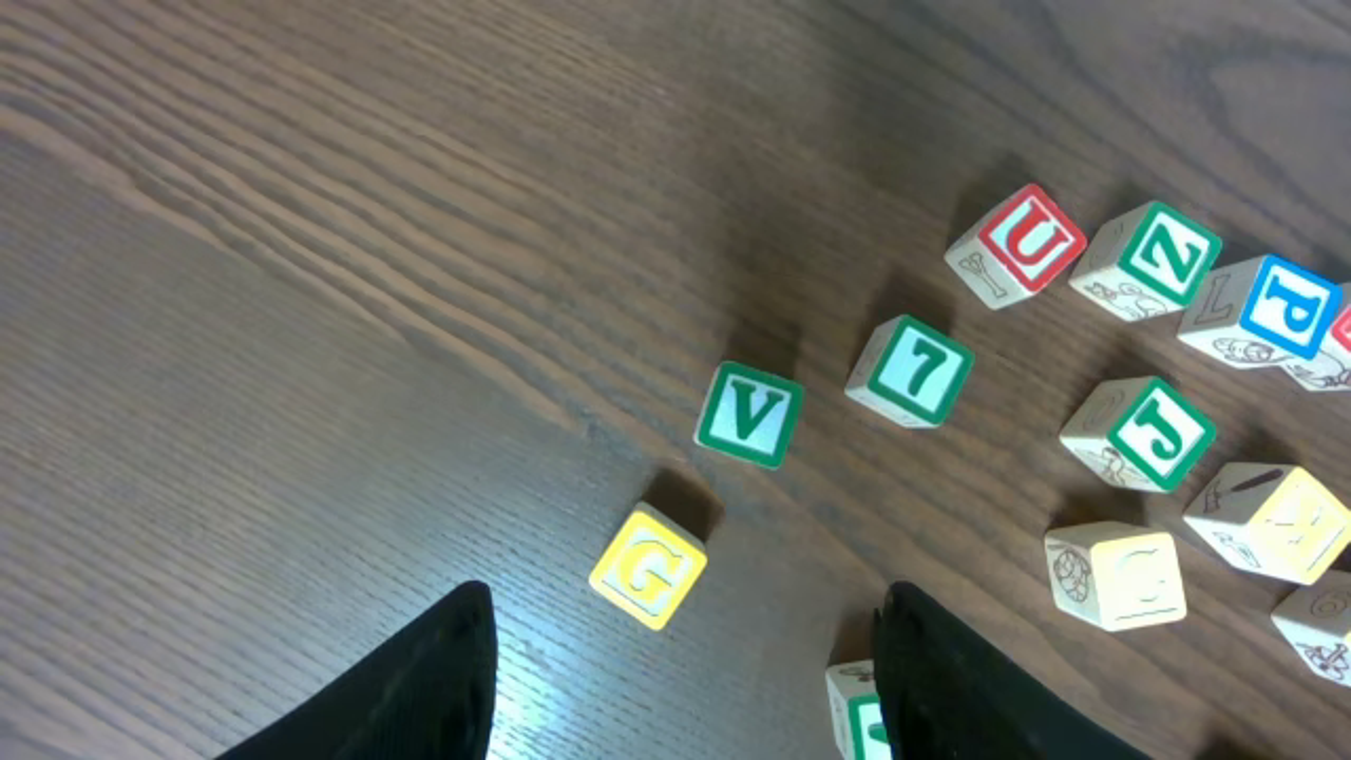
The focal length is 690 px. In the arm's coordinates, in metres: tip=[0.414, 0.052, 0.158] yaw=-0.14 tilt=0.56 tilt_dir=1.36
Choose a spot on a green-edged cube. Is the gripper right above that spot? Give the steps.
Green-edged cube: pixel (752, 402)
Going straight down, the gripper lands at: (658, 522)
Offset right in the image ≈ 0.032 m
Offset up in the image ≈ 0.040 m
Image right, in the arm's axes = (cos(yaw), sin(yaw)) = (cos(-0.14), sin(-0.14)) = (0.990, -0.140)
Image up, in the arm's axes = (-sin(yaw), cos(yaw)) = (0.140, 0.990)
Move = offset right × image right + offset up × image up = 0.032 × (0.990, -0.140) + 0.040 × (0.140, 0.990) = (0.037, 0.035) m
New position = tip + move = (0.414, 0.052) + (0.037, 0.035) = (0.451, 0.087) m
Length of the move = √(0.037² + 0.035²) = 0.051 m
Lined up (within 0.02 m)? 0.051 ≥ 0.02, so no
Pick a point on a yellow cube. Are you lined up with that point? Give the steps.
Yellow cube: pixel (655, 560)
Going straight down, the gripper lands at: (658, 522)
Offset right in the image ≈ -0.001 m
Offset up in the image ≈ -0.013 m
Image right, in the arm's axes = (cos(yaw), sin(yaw)) = (cos(-0.14), sin(-0.14)) = (0.990, -0.140)
Image up, in the arm's axes = (-sin(yaw), cos(yaw)) = (0.140, 0.990)
Move = offset right × image right + offset up × image up = -0.001 × (0.990, -0.140) + (-0.013) × (0.140, 0.990) = (-0.003, -0.013) m
New position = tip + move = (0.414, 0.052) + (-0.003, -0.013) = (0.411, 0.039) m
Length of the move = √((-0.003)² + (-0.013)²) = 0.013 m
Lined up (within 0.02 m)? 0.013 < 0.02, so yes
